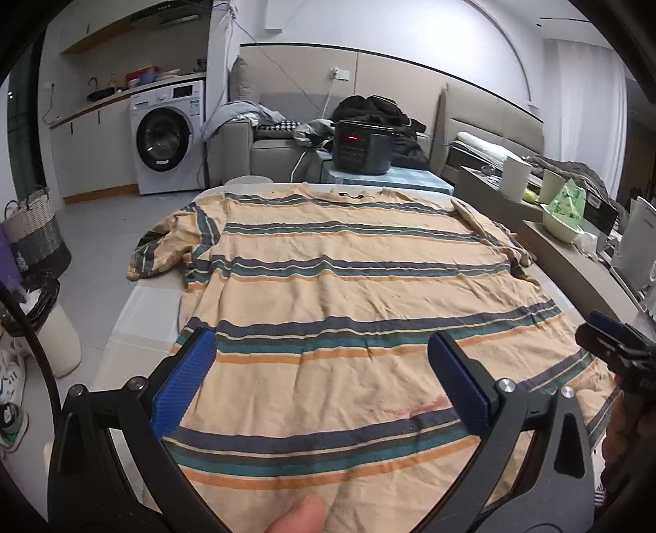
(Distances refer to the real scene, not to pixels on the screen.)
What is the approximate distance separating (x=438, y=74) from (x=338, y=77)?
120.1 cm

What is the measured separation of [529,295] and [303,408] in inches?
16.09

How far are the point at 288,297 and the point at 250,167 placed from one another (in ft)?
5.097

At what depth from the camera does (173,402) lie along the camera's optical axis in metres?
0.063

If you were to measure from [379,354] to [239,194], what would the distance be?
473mm

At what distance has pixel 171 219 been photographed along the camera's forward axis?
0.385 m

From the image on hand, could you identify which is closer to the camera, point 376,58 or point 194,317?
point 194,317

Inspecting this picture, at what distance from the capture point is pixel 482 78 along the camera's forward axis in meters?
2.090

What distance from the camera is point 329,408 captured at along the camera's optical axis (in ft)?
0.628

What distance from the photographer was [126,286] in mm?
994

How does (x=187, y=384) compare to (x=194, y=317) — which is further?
(x=194, y=317)

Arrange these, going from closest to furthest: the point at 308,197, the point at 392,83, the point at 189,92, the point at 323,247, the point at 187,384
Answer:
the point at 187,384 < the point at 323,247 < the point at 308,197 < the point at 189,92 < the point at 392,83

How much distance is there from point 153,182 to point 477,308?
2445 millimetres

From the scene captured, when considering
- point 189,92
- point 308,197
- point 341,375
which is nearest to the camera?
point 341,375

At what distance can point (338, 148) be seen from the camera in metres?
1.141

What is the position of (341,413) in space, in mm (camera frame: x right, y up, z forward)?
(17, -133, 188)

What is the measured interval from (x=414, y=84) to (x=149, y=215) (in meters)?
2.858

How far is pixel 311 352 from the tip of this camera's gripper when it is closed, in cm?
12.6

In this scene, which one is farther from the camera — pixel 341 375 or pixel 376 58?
pixel 376 58

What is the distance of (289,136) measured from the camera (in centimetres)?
178.4

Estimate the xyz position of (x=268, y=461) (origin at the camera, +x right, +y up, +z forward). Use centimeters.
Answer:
(-4.0, -15.5, 14.4)

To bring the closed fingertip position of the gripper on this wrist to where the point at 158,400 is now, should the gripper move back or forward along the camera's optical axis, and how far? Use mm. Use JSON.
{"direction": "back", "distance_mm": 75}

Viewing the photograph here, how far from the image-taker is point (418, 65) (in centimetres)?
202.5

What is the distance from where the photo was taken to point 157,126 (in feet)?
5.172

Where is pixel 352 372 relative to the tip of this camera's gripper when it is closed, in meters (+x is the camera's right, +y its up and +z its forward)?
(0.030, -0.075, 0.094)

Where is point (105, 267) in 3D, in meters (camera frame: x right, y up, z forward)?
(-1.265, -0.055, 1.082)

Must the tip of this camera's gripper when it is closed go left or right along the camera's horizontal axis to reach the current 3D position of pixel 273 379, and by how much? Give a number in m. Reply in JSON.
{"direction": "left", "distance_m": 0.044}
